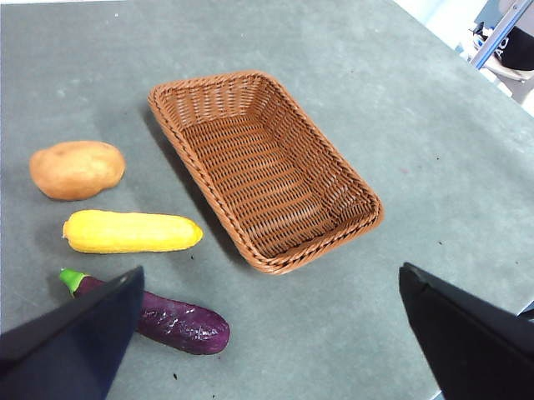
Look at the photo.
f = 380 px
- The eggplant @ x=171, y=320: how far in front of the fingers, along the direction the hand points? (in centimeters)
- Close to 17 cm.
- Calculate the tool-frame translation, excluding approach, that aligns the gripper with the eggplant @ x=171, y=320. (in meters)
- You'd move 0.09 m to the left and 0.15 m down.
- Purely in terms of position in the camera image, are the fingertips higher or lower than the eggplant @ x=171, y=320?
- In the camera image, the fingertips appear higher than the eggplant @ x=171, y=320.
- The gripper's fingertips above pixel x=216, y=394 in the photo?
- Yes.
